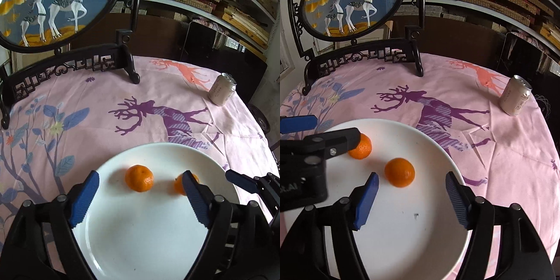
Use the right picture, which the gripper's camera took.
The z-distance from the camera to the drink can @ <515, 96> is 23 cm.
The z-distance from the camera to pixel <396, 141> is 18 cm.
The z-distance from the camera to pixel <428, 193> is 16 cm.
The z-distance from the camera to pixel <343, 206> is 6 cm.
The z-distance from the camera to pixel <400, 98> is 26 cm.
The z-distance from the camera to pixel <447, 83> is 31 cm.
